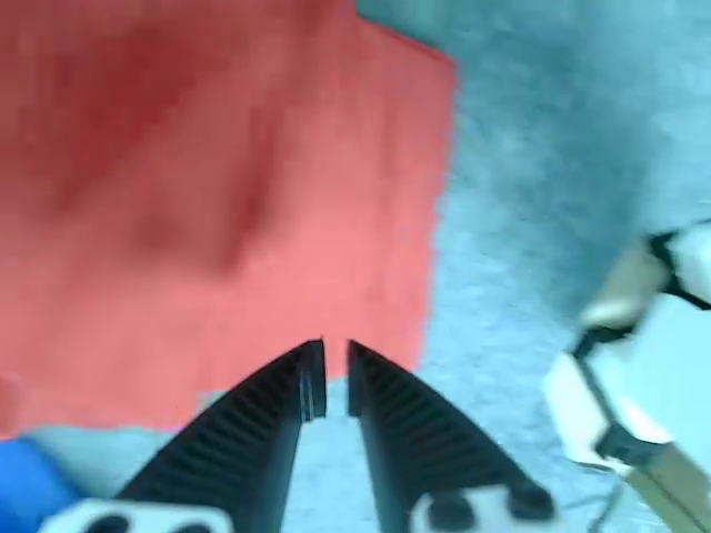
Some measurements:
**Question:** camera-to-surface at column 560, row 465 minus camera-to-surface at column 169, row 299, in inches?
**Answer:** 3.3

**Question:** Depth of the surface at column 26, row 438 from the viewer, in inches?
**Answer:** 6.3

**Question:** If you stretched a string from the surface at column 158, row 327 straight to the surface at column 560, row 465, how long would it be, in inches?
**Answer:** 7.7

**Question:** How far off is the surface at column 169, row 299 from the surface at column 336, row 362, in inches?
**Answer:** 2.5

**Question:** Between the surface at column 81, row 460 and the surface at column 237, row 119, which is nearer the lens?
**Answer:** surface at column 237, row 119

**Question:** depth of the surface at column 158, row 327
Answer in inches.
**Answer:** 6.3

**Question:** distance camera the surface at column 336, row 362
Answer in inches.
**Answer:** 7.2

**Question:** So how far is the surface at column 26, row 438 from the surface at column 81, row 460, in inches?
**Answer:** 0.8

